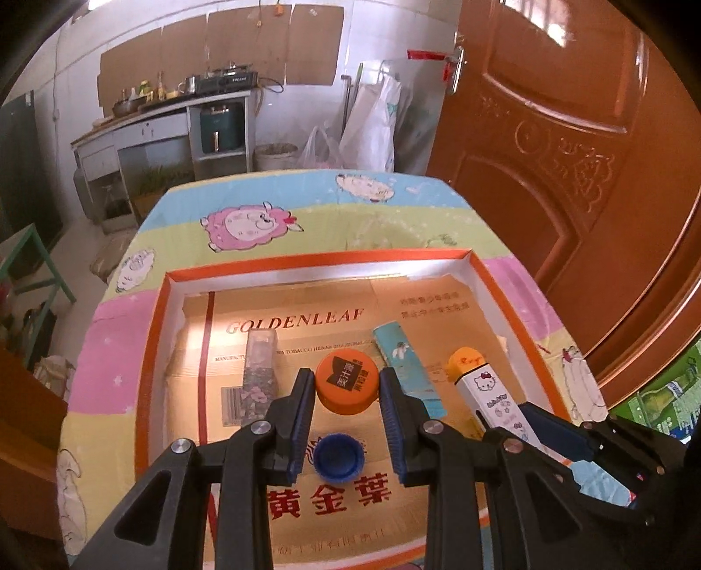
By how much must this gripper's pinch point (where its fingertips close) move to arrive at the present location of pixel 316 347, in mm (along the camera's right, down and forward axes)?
(-23, -4, 68)

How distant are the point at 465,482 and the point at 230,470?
6.2 cm

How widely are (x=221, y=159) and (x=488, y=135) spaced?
4.519ft

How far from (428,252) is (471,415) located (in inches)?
6.05

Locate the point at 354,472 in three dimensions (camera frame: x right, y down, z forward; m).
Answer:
(0.004, 0.096, 0.135)

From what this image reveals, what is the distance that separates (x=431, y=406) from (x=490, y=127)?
76.6 cm

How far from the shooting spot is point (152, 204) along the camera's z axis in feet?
4.145

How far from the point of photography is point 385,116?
1020 mm

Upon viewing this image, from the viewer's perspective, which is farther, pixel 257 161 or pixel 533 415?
pixel 257 161

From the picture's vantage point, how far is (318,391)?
0.115 m

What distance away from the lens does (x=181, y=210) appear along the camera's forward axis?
324mm

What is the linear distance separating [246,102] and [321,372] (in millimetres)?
1474

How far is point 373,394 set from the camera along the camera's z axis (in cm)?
11.4

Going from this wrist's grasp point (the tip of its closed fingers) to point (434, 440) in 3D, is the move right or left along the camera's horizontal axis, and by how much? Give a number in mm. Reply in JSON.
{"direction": "right", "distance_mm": 26}

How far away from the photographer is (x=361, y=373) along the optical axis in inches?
4.66

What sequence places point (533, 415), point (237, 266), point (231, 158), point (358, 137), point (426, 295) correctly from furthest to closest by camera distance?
point (231, 158) > point (358, 137) > point (426, 295) > point (237, 266) > point (533, 415)

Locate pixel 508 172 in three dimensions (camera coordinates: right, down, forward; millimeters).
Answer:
(416, -348, 545)

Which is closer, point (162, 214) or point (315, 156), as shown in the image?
point (162, 214)

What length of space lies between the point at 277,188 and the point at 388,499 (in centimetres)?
40.8

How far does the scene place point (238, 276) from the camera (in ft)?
0.717

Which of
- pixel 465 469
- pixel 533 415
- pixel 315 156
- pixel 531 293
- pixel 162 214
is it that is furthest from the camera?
pixel 315 156

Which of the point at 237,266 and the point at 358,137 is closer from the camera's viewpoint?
the point at 237,266

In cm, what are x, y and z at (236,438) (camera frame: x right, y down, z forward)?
(-3.5, 4.1, 7.1)

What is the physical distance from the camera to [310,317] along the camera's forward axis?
0.712 feet

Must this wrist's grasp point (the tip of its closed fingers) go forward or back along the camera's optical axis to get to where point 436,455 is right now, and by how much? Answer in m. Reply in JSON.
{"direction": "back", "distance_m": 0.061}

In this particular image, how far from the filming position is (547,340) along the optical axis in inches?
9.34

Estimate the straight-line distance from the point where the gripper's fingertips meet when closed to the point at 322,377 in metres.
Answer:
0.018
